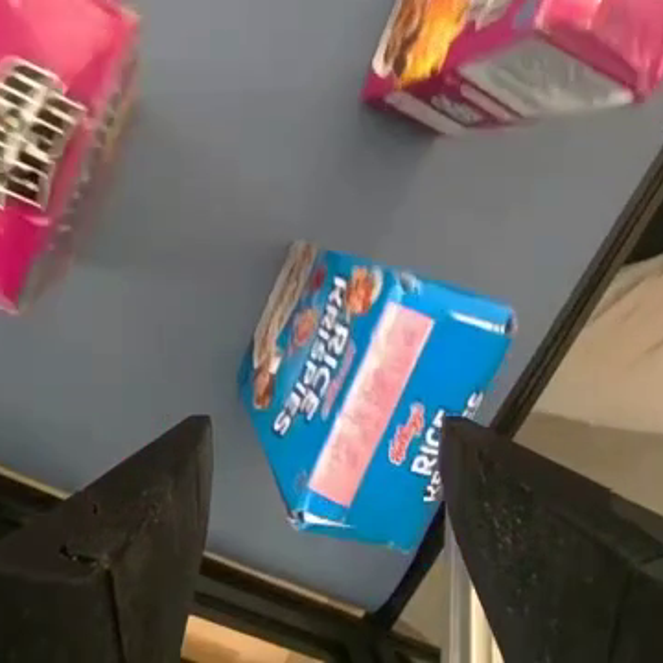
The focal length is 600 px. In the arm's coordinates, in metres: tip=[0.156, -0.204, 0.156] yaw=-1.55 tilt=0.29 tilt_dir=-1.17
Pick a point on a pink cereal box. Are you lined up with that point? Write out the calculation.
Pink cereal box: pixel (483, 63)
Spot straight below the gripper: (198, 294)
Offset right in the image ≈ 0.075 m
Offset up in the image ≈ 0.081 m
Image right, in the arm's axes = (cos(yaw), sin(yaw)) = (cos(-1.55), sin(-1.55)) = (0.021, -1.000)
Image up, in the arm's axes = (-sin(yaw), cos(yaw)) = (1.000, 0.021)
Move = offset right × image right + offset up × image up = 0.075 × (0.021, -1.000) + 0.081 × (1.000, 0.021) = (0.083, -0.073) m
New position = tip + move = (0.156, -0.204) + (0.083, -0.073) = (0.239, -0.277) m
Distance to move = √(0.083² + (-0.073)²) = 0.111 m
Lined up (within 0.02 m)? 0.111 ≥ 0.02, so no
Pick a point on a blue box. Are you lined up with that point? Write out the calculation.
Blue box: pixel (376, 350)
Spot straight below the gripper: (198, 294)
Offset right in the image ≈ 0.029 m
Offset up in the image ≈ 0.004 m
Image right, in the arm's axes = (cos(yaw), sin(yaw)) = (cos(-1.55), sin(-1.55)) = (0.021, -1.000)
Image up, in the arm's axes = (-sin(yaw), cos(yaw)) = (1.000, 0.021)
Move = offset right × image right + offset up × image up = 0.029 × (0.021, -1.000) + 0.004 × (1.000, 0.021) = (0.005, -0.029) m
New position = tip + move = (0.156, -0.204) + (0.005, -0.029) = (0.161, -0.233) m
Distance to move = √(0.005² + (-0.029)²) = 0.029 m
Lined up (within 0.02 m)? 0.029 ≥ 0.02, so no
